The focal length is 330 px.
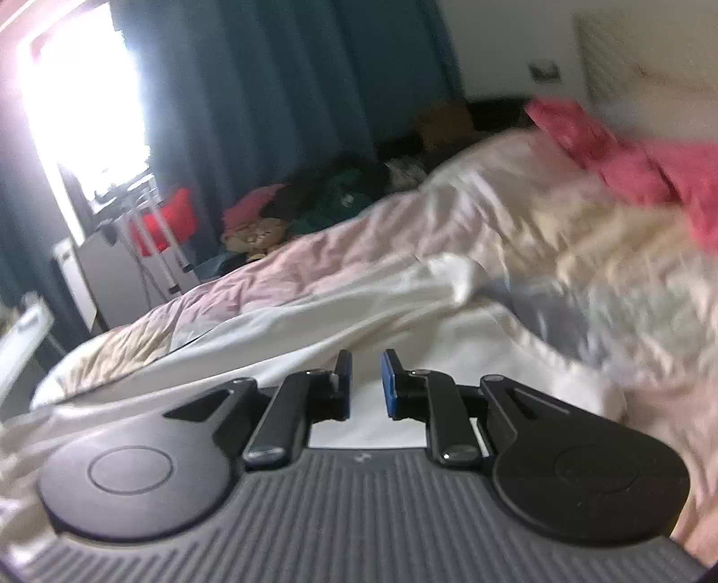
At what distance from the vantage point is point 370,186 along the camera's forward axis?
4.079 feet

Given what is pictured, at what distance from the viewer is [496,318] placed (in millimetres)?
369

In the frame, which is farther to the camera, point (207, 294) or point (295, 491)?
point (207, 294)

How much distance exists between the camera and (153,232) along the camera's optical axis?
1.082 meters

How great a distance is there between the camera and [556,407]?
6.7 centimetres

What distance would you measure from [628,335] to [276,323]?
1.611 feet

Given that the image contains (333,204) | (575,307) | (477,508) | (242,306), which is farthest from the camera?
(333,204)

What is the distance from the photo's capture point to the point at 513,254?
46.8 cm

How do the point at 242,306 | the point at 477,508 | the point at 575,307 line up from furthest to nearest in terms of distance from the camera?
the point at 242,306, the point at 575,307, the point at 477,508

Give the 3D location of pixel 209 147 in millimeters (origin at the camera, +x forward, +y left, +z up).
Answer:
(1351, 736, 642)

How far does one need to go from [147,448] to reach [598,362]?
384 millimetres

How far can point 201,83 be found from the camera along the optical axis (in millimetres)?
1212

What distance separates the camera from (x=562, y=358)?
0.292 metres

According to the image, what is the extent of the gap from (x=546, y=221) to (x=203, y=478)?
579 millimetres

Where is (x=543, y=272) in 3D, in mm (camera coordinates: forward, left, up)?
(427, -249, 16)

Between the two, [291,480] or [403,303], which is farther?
[403,303]

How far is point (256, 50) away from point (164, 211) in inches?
34.09

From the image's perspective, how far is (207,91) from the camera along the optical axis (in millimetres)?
1239

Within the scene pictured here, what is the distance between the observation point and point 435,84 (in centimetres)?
153.8

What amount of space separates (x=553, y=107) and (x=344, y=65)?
112.4cm

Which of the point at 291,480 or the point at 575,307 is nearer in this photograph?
the point at 291,480

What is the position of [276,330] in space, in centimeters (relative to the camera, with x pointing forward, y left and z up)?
(49.2, 13.8, -7.0)

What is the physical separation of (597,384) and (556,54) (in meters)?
1.457
